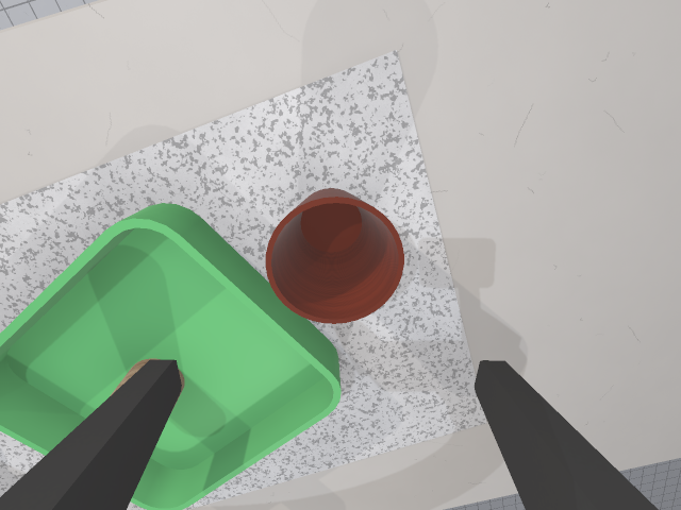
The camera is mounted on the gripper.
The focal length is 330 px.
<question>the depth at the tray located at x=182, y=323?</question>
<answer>About 26.3cm</answer>
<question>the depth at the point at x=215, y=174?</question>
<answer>About 22.3cm</answer>
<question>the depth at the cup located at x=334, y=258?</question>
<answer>About 23.7cm</answer>
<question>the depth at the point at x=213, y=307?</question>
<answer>About 25.9cm</answer>
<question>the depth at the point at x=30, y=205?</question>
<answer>About 22.5cm</answer>
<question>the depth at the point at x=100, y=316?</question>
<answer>About 25.6cm</answer>
